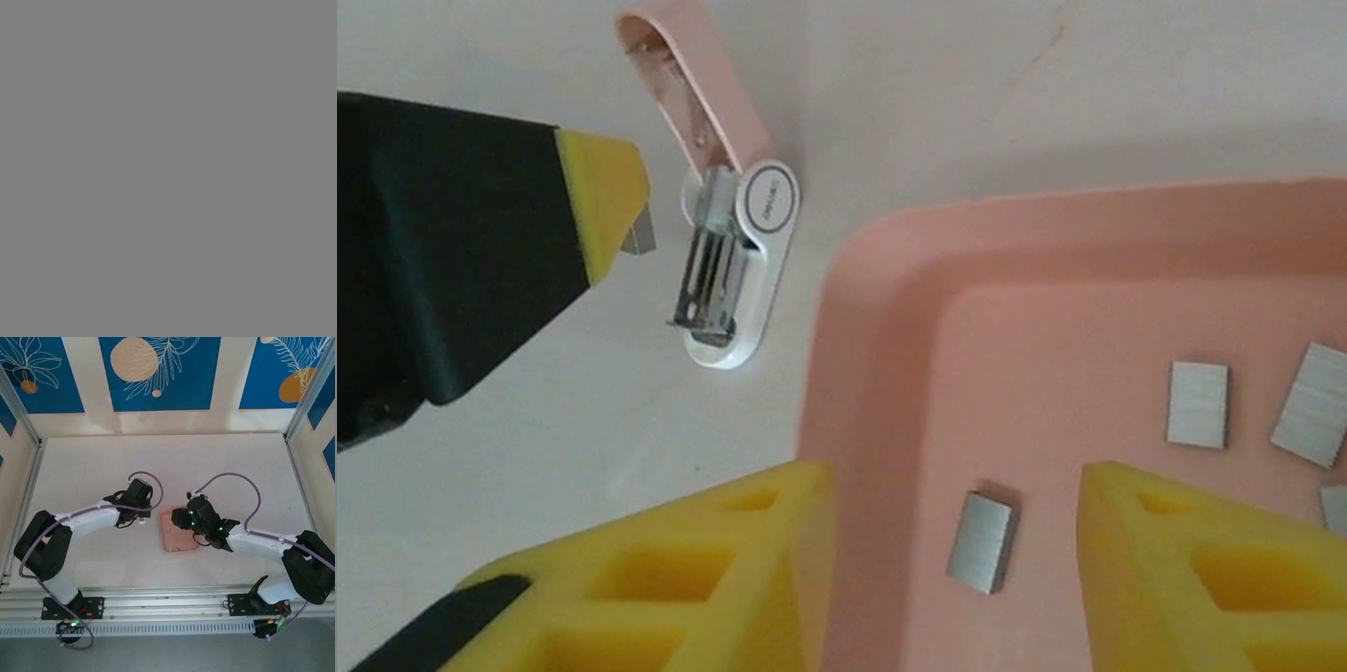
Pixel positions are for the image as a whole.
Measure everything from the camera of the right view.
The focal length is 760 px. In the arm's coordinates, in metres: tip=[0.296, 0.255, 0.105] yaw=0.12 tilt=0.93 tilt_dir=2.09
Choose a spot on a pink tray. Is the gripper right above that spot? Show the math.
Pink tray: pixel (1145, 229)
Spot straight below the gripper: (1145, 506)
Error right in the image: about 0.012 m
Error up in the image: about 0.054 m
Image right, in the arm's axes = (cos(yaw), sin(yaw)) = (cos(0.12), sin(0.12)) = (0.993, 0.120)
Image up, in the arm's axes = (-sin(yaw), cos(yaw)) = (-0.120, 0.993)
Move = error right * image right + error up * image up = 0.012 * (0.993, 0.120) + 0.054 * (-0.120, 0.993) = (0.005, 0.055) m
New position = tip + move = (0.296, 0.255) + (0.005, 0.055) = (0.301, 0.310) m
Length of the move = sqrt(0.005^2 + 0.055^2) = 0.055 m
Lined up (within 0.02 m)? 0.055 >= 0.02, so no
